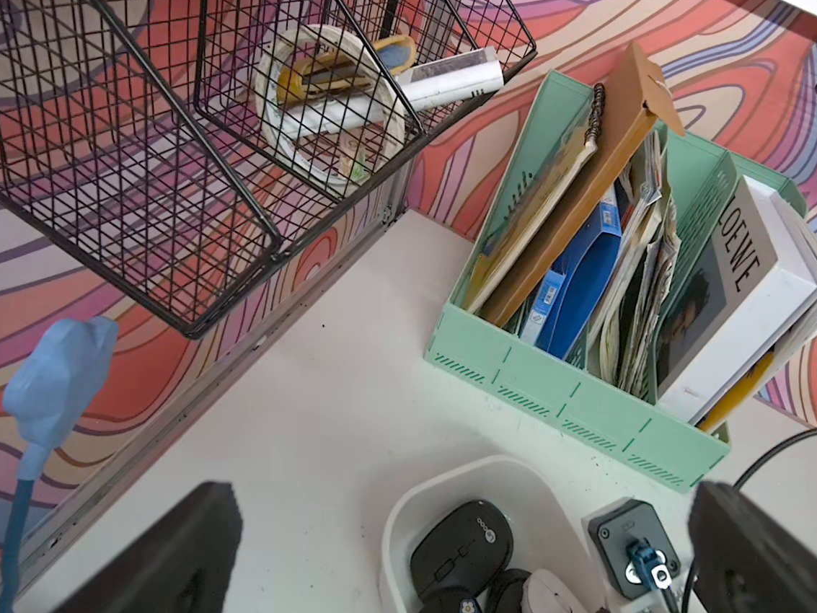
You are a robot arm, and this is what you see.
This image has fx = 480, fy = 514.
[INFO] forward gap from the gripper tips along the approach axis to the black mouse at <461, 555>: 17.9 centimetres
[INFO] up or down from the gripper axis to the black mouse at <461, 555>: down
